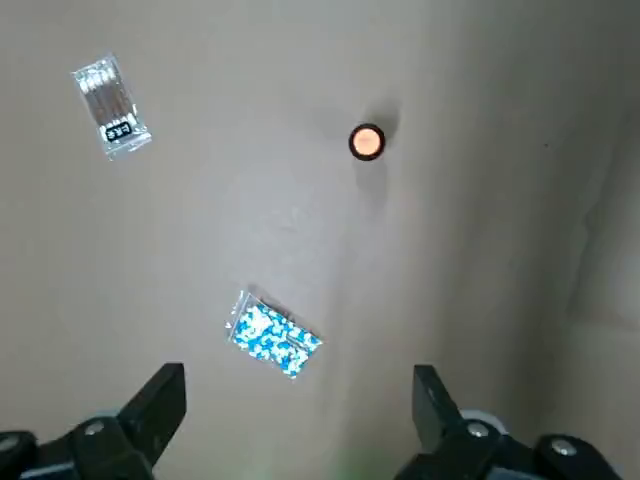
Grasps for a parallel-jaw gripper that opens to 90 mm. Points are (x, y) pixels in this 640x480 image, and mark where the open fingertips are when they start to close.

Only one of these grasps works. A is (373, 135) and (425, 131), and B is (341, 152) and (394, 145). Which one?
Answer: B

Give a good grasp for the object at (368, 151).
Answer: [[341, 143], [392, 141]]

